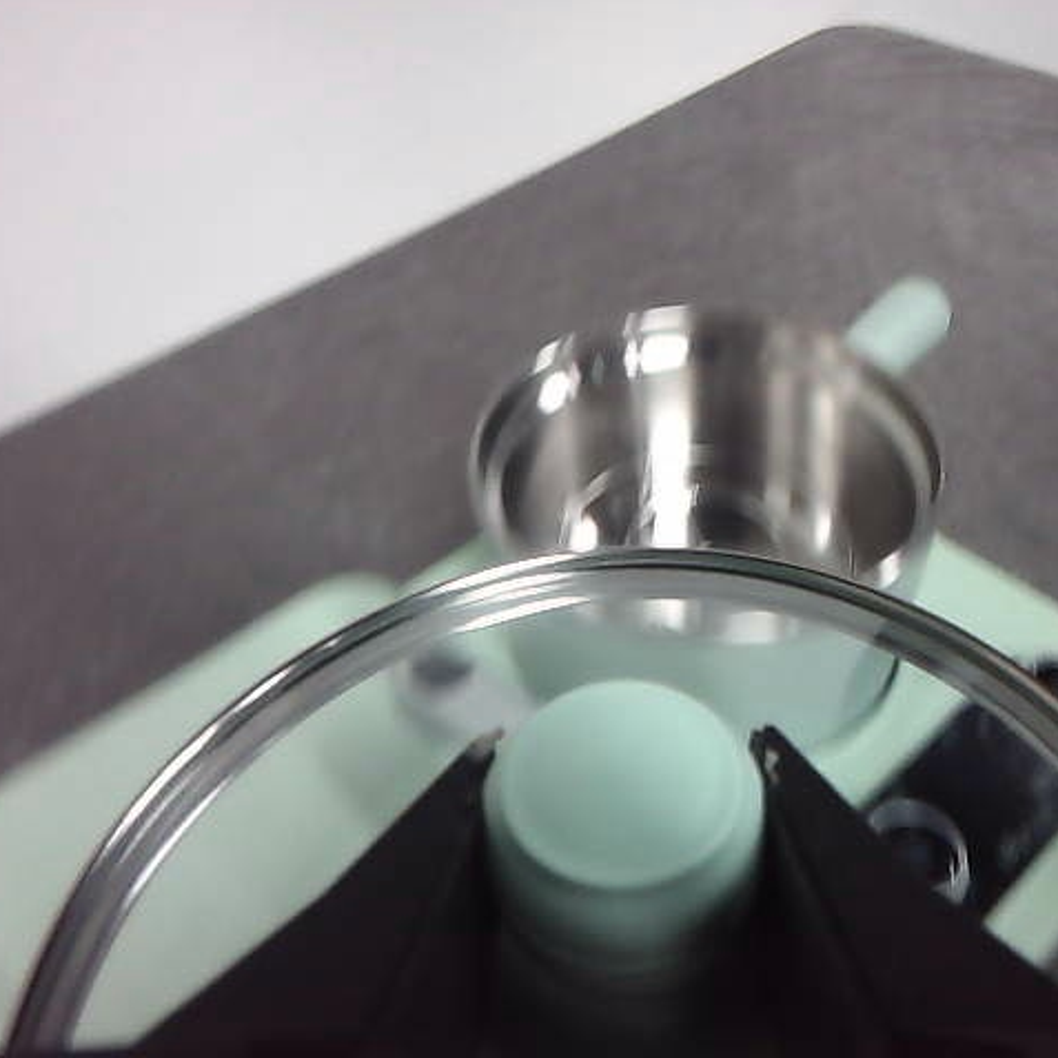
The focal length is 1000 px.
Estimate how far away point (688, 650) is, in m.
0.305
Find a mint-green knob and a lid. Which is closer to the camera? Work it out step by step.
Mint-green knob: pixel (624, 812), depth ≈ 9.4 cm
Lid: pixel (999, 792), depth ≈ 33.3 cm
Compare the depths: 9.4 < 33.3
Answer: mint-green knob
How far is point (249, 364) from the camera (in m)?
0.613
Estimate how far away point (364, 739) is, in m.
0.322
